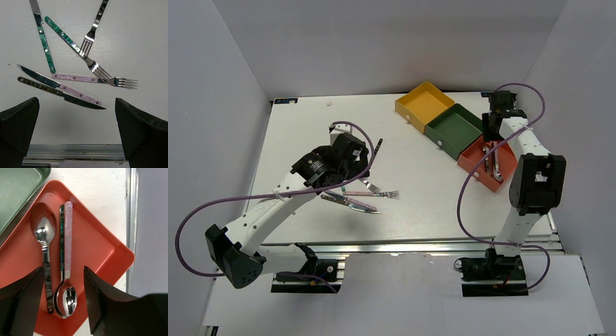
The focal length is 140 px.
Q: What is the remaining forward travel for the fingers to reach the red-orange tray at x=97, y=250? In mm, please. Roughly is fine. Don't use digits.
A: ninety-seven millimetres
Q: Is the red-orange tray at x=97, y=250 positioned to the left or right of the gripper in this frame?
A: right
